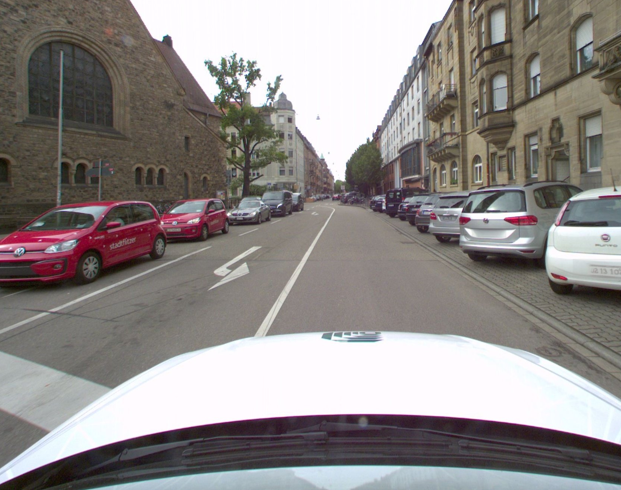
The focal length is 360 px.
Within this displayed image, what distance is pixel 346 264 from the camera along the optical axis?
826cm

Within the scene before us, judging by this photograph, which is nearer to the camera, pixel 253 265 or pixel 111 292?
pixel 111 292

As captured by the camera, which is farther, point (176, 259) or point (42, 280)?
point (176, 259)

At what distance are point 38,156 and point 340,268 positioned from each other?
24.7m

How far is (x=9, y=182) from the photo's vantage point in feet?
75.6

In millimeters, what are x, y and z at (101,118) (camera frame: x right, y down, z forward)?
(-15389, -9404, 27674)

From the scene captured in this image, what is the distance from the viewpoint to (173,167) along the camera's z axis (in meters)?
32.3

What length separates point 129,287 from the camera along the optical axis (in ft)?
21.8

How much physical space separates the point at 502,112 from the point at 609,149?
770 centimetres

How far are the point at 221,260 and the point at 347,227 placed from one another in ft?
30.4

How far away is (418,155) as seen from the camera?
4094 centimetres

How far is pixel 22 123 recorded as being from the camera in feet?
76.2

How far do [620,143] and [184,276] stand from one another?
43.8ft

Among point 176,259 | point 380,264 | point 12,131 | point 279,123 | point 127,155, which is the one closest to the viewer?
point 380,264

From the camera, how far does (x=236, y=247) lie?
1115 cm

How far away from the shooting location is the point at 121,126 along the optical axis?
28455 millimetres

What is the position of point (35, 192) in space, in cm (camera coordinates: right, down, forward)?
(-1687, -337, 2408)

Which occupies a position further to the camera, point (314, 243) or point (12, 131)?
point (12, 131)

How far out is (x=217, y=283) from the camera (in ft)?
22.3

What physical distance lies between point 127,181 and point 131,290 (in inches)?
1015

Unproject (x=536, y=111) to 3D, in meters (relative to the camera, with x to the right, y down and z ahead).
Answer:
(10.50, -6.05, 15.22)

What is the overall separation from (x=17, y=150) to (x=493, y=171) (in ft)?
94.2

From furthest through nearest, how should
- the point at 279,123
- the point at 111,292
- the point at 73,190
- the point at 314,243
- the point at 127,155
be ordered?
the point at 279,123 → the point at 127,155 → the point at 73,190 → the point at 314,243 → the point at 111,292
